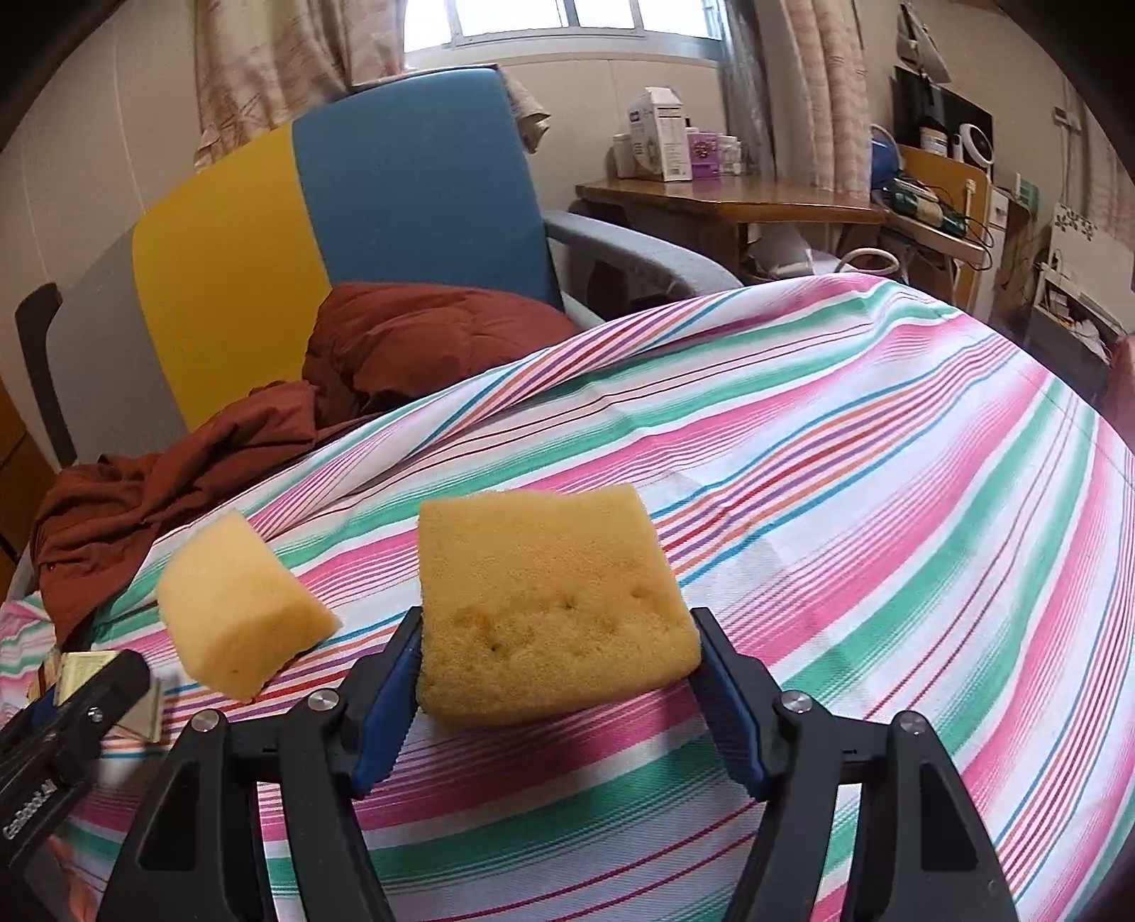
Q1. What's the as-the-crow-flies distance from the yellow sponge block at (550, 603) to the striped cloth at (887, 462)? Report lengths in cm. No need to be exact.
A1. Somewhere around 16 cm.

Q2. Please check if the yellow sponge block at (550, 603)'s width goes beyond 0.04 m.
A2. yes

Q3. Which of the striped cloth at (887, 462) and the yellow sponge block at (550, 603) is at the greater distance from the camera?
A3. That would be the striped cloth.

